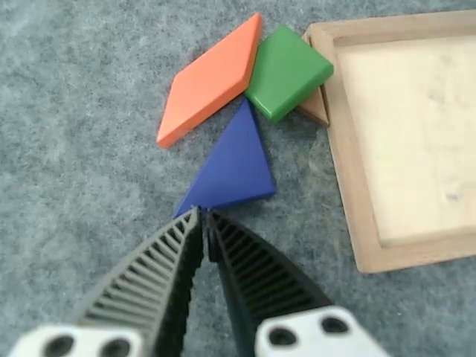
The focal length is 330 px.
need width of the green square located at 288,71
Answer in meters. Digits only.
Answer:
0.035
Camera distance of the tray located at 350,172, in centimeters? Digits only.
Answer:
15.3
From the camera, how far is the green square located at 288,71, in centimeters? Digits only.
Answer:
14.7
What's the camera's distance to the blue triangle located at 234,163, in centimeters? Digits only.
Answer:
14.7
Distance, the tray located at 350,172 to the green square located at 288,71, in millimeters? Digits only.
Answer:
53
